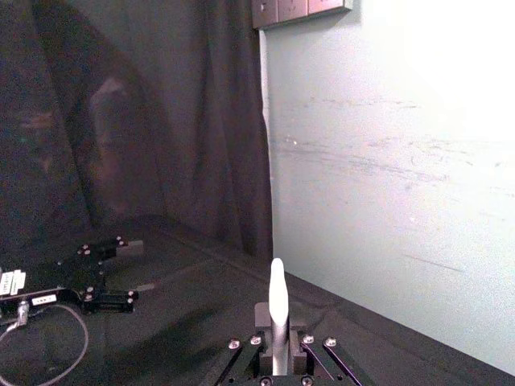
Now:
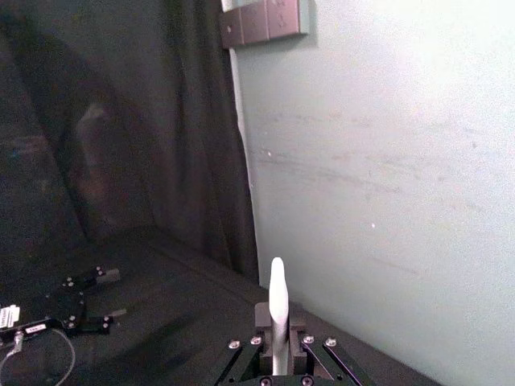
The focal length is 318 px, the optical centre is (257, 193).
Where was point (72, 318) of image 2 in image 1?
[90, 289]
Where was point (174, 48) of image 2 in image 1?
[202, 23]
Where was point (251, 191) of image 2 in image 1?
[270, 185]
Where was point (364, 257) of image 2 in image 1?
[398, 256]
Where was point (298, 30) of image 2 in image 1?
[342, 5]
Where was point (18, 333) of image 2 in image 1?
[23, 303]
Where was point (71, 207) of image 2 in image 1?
[78, 186]
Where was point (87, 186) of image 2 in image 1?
[98, 163]
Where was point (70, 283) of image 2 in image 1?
[86, 251]
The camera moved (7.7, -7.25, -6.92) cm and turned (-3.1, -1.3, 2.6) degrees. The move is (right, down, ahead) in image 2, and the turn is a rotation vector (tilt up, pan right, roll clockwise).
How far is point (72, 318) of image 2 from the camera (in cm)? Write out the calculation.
Same point in image 1: (90, 289)
Lens distortion: small
Without the rotation = (90, 289) rotated by (3.1, 1.3, -2.6) degrees = (106, 277)
Shift in y = 277 - 318 = -41 px
Pixels from centre = 277 - 193 = 84 px
Depth = (focal length × move down - pixels from centre × move ahead) / shift = (318 × (-7.25) - 84 × (-6.92)) / (-41) = (-2305.5 - (-581.28)) / (-41) = -1724.22 / (-41) = 42.1 cm
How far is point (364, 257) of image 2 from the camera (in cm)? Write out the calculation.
Same point in image 1: (398, 256)
Lens distortion: small
Without the rotation = (398, 256) rotated by (3.1, 1.3, -2.6) degrees = (408, 232)
Shift in x = 408 - 364 = 44 px
Pixels from centre = 408 - 257 = 151 px
Depth = (focal length × move right - pixels from centre × move ahead) / shift = (318 × 7.7 - 151 × (-6.92)) / 44 = (2448.6 - (-1044.92)) / 44 = 3493.52 / 44 = 79.4 cm
